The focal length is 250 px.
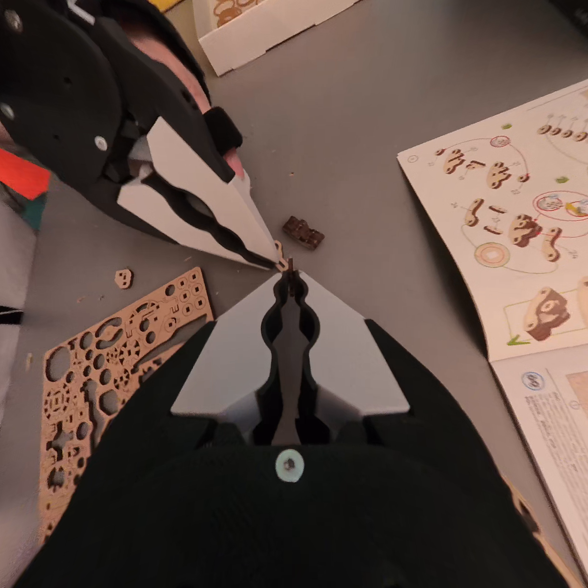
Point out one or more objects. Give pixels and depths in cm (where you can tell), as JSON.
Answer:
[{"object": "white box", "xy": [254, 41], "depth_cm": 24.4}, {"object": "open instruction booklet", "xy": [509, 238], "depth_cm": 13.1}, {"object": "strip", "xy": [280, 251], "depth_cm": 18.3}, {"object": "plate", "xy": [290, 269]}, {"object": "small dark assembled block", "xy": [303, 237], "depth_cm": 17.2}]

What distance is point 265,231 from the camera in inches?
6.31

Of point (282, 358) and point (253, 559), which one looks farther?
point (282, 358)

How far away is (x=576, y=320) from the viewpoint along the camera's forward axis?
11.7 centimetres

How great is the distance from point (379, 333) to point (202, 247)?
127 mm

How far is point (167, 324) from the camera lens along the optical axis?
0.197 m

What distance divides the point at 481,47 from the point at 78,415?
1.376 ft

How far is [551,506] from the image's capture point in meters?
0.112

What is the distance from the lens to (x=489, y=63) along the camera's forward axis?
176 millimetres

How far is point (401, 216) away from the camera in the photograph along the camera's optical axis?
0.167m

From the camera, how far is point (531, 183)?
0.138m

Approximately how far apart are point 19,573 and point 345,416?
0.300m

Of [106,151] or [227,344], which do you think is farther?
[106,151]

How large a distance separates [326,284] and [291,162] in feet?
0.373

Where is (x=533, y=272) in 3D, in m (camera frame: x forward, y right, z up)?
(0.123, 0.119, 0.011)

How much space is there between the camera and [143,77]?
0.105 m

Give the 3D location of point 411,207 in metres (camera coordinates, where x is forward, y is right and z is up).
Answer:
(0.167, 0.079, 0.059)

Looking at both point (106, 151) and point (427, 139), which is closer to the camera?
point (106, 151)
